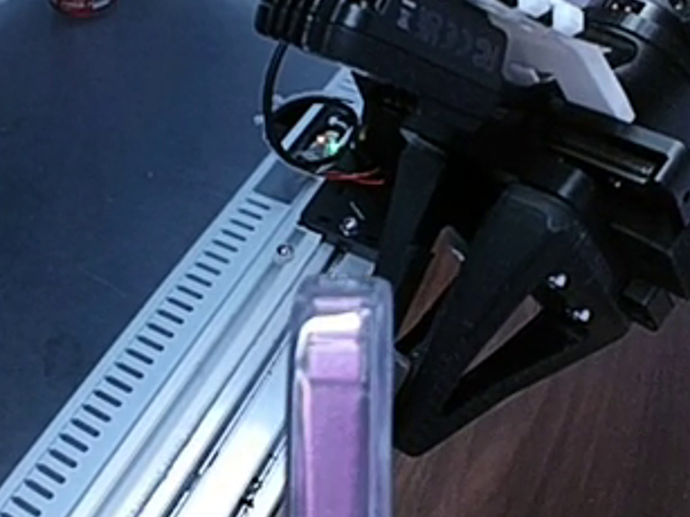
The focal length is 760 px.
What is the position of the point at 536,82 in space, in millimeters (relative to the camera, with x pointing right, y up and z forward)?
(50, 45, 190)

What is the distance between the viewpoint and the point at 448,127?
0.206m

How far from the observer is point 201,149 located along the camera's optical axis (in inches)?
21.52

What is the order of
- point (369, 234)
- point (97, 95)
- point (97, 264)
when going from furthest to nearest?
point (97, 95), point (369, 234), point (97, 264)

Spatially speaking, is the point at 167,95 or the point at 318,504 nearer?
the point at 318,504

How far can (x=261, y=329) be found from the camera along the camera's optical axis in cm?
45.0

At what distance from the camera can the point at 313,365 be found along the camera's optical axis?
0.076 meters

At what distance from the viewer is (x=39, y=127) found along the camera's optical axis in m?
0.541

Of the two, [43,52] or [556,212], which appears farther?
[43,52]

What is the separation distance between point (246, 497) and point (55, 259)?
0.198m

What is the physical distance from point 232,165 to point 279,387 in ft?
0.609

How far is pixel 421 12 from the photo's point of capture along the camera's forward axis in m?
0.148

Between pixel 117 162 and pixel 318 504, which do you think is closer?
pixel 318 504

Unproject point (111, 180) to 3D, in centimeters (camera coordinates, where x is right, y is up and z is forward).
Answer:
(-16.4, 5.3, 51.5)

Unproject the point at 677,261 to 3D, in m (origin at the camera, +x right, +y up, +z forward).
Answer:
(0.086, -0.002, 0.186)

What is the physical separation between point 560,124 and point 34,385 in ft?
1.081

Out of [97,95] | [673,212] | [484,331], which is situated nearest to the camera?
[673,212]

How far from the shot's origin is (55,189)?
502 millimetres

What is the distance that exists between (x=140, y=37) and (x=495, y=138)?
1.676 feet

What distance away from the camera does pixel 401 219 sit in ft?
0.705

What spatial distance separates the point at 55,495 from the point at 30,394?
0.210ft

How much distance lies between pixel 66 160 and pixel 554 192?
424 mm

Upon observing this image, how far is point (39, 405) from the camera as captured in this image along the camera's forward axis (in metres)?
0.394
